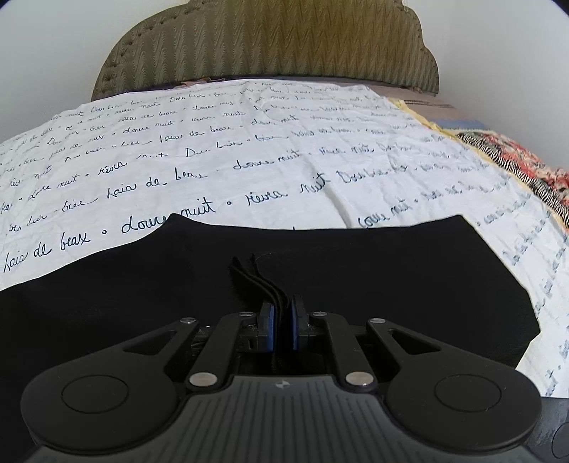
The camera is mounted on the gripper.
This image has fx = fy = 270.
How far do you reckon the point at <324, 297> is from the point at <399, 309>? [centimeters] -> Around 5.8 centimeters, point to point.
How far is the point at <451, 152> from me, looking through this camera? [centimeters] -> It's roughly 48.5 centimeters from the lens.
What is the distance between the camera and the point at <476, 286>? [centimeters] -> 19.7 centimeters.
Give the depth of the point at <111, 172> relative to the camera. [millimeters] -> It's roughly 274 millimeters from the lens.
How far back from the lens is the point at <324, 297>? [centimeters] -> Roughly 17.9 centimeters from the viewpoint.
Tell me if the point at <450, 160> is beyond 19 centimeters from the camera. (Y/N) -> Y
